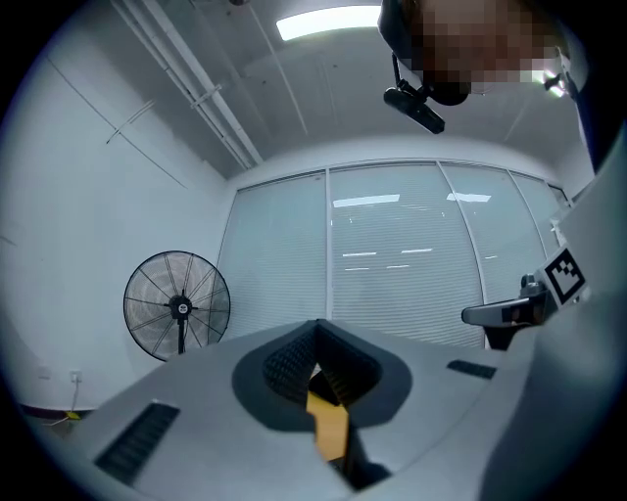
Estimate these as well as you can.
### Range to the point at (231, 159)? Measure in cm. Format: JSON
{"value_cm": 171}

### please estimate depth for the point at (366, 267)
Measure in cm. Format: JSON
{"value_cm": 94}

### How far off is the point at (271, 193) from whoever took this picture? Measure in cm. Format: JSON
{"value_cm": 137}

### How far off is the point at (402, 178) from whoever took this picture? Measure in cm. Format: JSON
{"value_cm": 108}

### Is distance camera to the point at (420, 285) smaller than 57cm? Format: JSON
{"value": false}

### What's the z-distance of the point at (322, 166) from the camera? Measure in cm. Format: JSON
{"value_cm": 129}

### Let me know the depth of the point at (208, 256). Measure in cm. Format: JSON
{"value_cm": 126}

### Judging from the image, how far is the point at (420, 285) from the point at (271, 193)? Measure in cm. Format: JSON
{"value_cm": 146}

